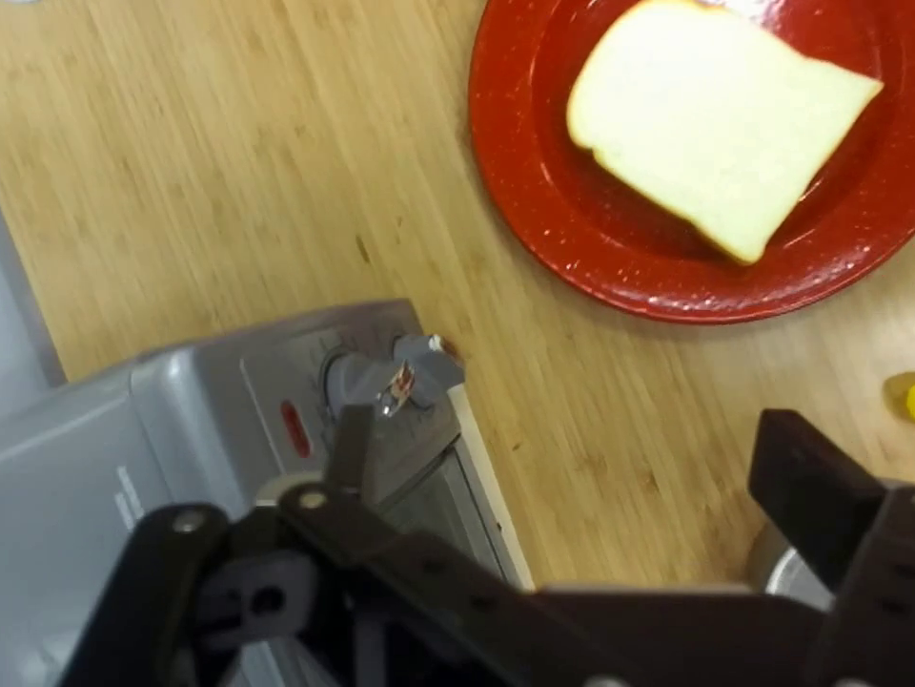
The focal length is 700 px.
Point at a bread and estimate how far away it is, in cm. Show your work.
Location: (712, 115)
Endpoints: (607, 32), (814, 175)
Apparent size = √((814 - 607)² + (175 - 32)²) = 252 px
Actual size ≈ 13.3 cm
Distance = focal length · actual size / apparent size = 700 · 13.3 / 252 = 36.9 cm
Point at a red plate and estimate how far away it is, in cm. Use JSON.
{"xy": [632, 256], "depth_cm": 40.3}
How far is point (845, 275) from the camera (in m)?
0.37
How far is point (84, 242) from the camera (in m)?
0.49
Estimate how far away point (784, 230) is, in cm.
38.5
